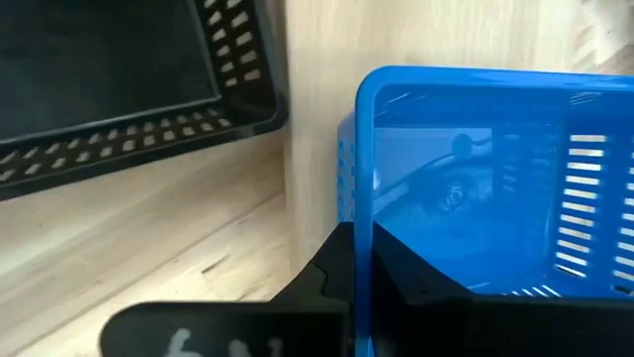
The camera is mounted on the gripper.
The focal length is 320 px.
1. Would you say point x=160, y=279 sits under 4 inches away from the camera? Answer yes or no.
no
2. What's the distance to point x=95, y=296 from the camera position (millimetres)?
153 millimetres, roughly.
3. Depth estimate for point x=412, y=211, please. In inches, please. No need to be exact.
Its depth is about 6 inches.
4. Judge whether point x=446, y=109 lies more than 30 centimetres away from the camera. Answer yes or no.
no
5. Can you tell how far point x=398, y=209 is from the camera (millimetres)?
It's 162 millimetres away.
